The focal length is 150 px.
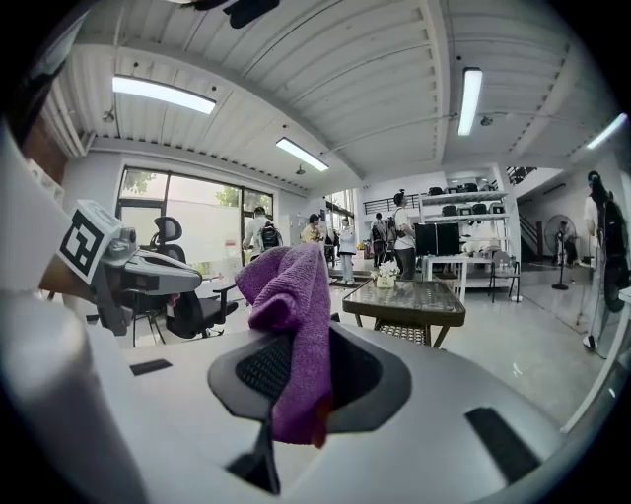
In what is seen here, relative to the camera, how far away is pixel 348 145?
253.6 cm

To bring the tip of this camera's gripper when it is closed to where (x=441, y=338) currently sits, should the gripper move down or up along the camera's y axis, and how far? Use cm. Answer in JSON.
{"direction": "down", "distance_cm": 40.3}

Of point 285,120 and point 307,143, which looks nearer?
point 285,120

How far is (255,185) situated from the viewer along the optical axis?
3.558 meters

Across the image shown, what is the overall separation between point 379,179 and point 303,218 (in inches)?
91.59

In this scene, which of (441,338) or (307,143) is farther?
(307,143)

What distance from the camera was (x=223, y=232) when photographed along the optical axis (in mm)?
3232

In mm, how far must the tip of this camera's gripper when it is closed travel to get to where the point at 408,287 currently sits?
1075

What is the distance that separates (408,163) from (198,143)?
4564 mm

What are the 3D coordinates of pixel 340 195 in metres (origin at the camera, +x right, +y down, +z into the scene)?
(1.067, -2.347, 6.165)

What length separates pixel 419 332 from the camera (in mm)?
880

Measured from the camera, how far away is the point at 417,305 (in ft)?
2.070

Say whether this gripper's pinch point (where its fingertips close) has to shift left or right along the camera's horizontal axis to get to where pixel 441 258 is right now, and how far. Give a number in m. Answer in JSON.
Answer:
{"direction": "right", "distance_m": 1.874}

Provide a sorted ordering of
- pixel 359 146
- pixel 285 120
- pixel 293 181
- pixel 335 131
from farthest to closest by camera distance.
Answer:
1. pixel 293 181
2. pixel 359 146
3. pixel 335 131
4. pixel 285 120

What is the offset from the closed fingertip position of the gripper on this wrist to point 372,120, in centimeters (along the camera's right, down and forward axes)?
(90.4, -211.6, 174.1)

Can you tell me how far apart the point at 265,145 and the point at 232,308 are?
9.215 ft

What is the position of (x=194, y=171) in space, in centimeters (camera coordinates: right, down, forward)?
(-250.2, -161.3, 236.4)

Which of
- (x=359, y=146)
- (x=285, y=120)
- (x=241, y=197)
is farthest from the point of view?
(x=241, y=197)

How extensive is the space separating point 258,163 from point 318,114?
6.074ft

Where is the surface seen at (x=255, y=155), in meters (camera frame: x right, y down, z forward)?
(-1.252, -1.980, 2.681)

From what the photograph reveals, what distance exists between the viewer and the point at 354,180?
152.47 inches

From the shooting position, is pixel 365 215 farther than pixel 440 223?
Yes

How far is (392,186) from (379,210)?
117.9 cm

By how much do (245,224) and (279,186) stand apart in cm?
142.1

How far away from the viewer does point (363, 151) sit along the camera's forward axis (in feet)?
8.916

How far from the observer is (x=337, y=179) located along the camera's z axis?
411.7 cm

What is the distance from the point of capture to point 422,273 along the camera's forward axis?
2.870 meters
